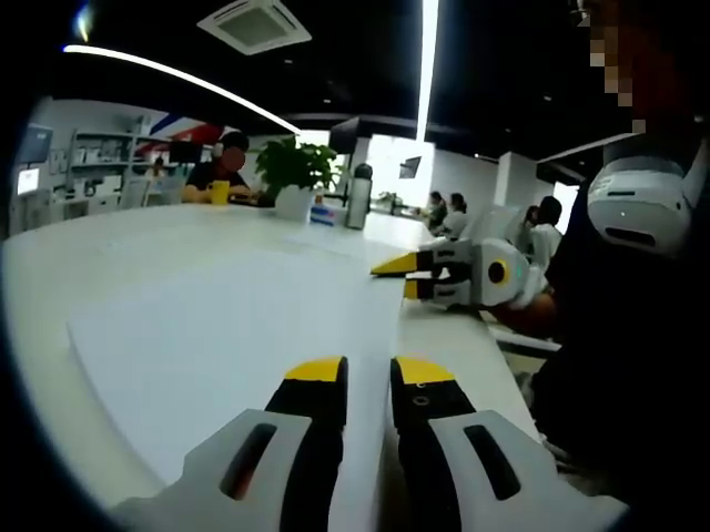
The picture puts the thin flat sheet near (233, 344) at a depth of 0.5ft.
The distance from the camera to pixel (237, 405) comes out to 0.3ft.
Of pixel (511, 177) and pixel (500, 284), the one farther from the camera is pixel (511, 177).
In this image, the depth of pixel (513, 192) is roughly 13.6ft.
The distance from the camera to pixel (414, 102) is 11.6ft.
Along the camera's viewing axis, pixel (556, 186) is 12.4ft out.
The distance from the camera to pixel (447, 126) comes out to 13.8ft.
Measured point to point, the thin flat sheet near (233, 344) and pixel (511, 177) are 17.8ft apart.
